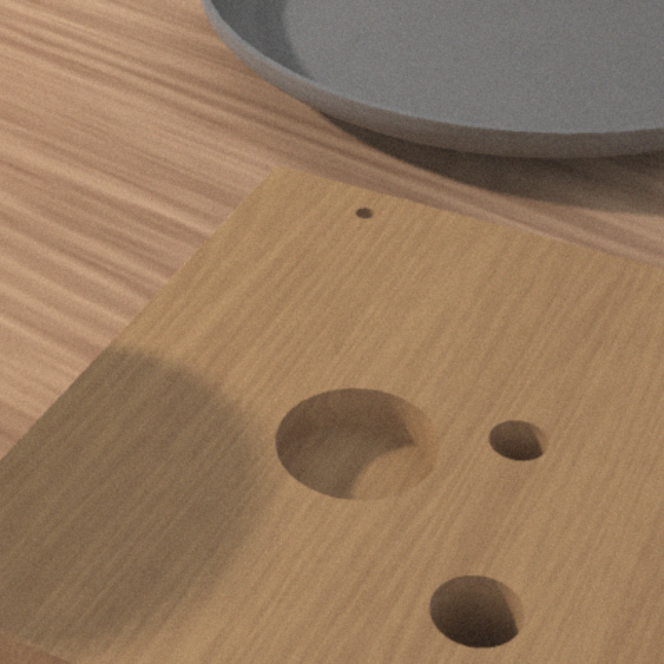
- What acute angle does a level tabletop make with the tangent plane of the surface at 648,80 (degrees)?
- 0 deg
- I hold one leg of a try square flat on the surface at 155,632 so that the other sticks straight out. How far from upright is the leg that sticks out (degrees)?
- 0 deg
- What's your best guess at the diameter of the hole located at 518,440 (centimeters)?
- 1.2 cm
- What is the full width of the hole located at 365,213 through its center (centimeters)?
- 0.5 cm
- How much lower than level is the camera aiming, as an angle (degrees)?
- 38 deg
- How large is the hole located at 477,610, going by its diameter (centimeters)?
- 1.7 cm
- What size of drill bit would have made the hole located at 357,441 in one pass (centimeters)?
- 3.4 cm
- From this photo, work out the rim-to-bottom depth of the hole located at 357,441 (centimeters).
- 1.1 cm
